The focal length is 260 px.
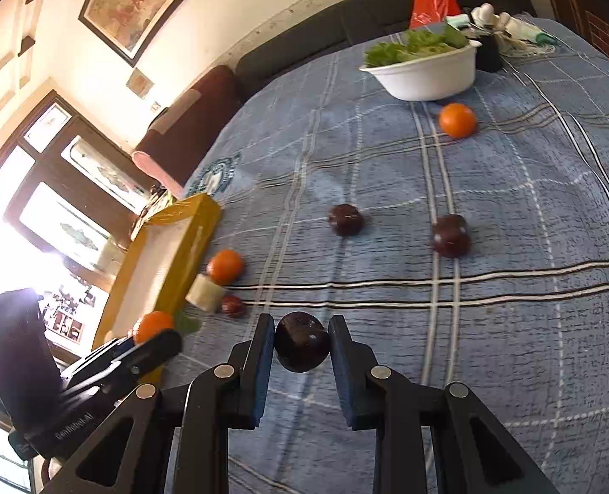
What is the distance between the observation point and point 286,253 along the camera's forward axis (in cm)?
24.4

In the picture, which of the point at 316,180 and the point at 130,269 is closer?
the point at 316,180

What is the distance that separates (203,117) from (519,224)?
1.690 meters

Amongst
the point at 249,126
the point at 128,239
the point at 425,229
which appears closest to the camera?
the point at 425,229

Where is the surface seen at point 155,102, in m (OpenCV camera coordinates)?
(-1.456, -1.447, 1.981)

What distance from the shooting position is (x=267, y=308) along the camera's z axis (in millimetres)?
221

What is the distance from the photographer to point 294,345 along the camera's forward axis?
101 millimetres

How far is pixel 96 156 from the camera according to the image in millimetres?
2328

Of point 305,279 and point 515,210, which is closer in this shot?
point 515,210

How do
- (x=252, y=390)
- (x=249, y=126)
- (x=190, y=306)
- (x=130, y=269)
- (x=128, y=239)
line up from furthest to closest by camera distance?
(x=128, y=239)
(x=249, y=126)
(x=130, y=269)
(x=190, y=306)
(x=252, y=390)

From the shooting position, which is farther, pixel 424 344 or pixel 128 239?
pixel 128 239

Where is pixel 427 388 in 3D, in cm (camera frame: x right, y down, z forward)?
(3.9, 4.4, 6.6)

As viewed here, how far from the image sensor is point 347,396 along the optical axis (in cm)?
6.8

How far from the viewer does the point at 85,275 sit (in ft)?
7.285

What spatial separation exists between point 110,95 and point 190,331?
3.094m

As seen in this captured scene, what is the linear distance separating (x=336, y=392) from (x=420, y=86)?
0.923 ft

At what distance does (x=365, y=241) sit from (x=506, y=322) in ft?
0.395

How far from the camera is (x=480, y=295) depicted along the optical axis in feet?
0.422

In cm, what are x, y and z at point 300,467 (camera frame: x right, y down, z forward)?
(-0.2, 14.1, 12.4)

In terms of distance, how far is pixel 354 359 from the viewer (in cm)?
8.4

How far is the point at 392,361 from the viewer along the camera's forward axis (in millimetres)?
140

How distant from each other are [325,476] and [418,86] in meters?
0.335
